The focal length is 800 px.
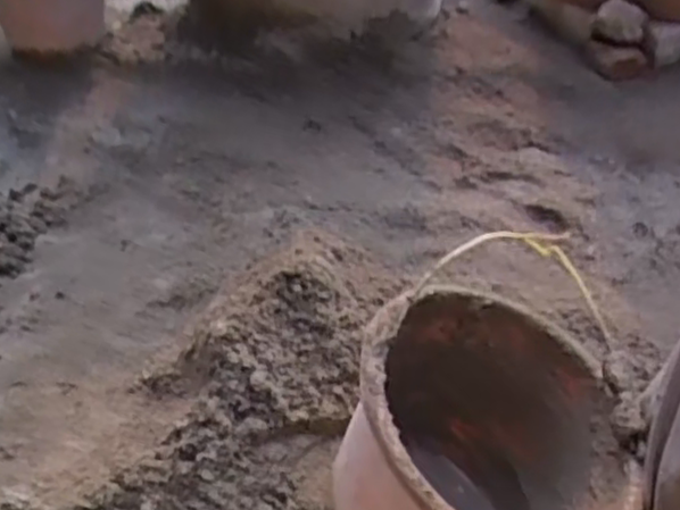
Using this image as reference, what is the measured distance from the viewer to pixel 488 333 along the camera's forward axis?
0.80 metres

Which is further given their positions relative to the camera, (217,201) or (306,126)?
(306,126)

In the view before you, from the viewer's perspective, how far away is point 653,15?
1.46 meters

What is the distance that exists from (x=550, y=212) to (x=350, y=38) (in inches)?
22.97

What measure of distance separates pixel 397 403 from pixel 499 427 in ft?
0.35

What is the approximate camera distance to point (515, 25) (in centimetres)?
166.7

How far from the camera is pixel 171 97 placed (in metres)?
1.49

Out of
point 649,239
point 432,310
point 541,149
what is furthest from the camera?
point 541,149

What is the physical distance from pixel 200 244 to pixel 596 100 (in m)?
0.77

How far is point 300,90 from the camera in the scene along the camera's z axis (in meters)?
1.49

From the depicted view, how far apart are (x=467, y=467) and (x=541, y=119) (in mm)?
760

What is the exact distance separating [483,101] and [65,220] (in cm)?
74.4

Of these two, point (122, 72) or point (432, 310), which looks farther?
point (122, 72)

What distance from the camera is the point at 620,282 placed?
1.09 m

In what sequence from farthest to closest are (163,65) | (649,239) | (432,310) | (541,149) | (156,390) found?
1. (163,65)
2. (541,149)
3. (649,239)
4. (156,390)
5. (432,310)

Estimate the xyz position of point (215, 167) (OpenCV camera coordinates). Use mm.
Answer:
(-206, -145, 1309)

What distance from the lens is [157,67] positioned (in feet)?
5.18

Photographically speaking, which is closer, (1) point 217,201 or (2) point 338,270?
(2) point 338,270

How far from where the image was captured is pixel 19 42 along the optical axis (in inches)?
65.24

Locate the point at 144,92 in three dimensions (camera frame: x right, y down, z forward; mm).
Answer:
(-378, -315, 1528)

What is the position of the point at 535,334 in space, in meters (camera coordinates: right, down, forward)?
(0.190, 0.078, 0.790)

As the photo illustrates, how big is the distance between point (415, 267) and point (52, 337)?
48.1 centimetres

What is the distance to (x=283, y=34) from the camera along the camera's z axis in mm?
1508
